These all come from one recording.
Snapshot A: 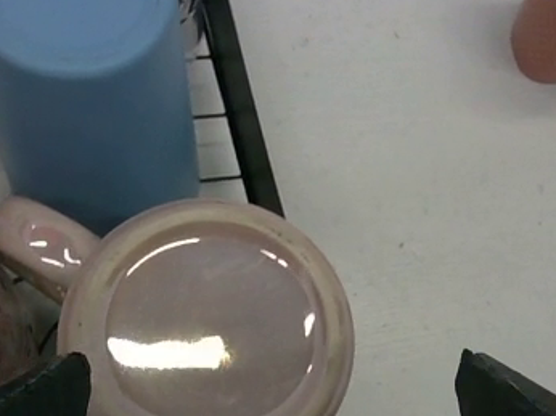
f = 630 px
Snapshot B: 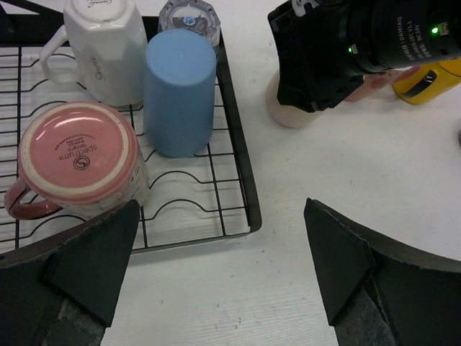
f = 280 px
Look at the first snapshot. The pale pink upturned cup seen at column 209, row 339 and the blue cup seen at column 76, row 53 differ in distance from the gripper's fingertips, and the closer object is the pale pink upturned cup.
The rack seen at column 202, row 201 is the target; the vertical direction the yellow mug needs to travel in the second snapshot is down.
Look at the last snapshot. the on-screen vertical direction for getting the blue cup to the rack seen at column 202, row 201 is down
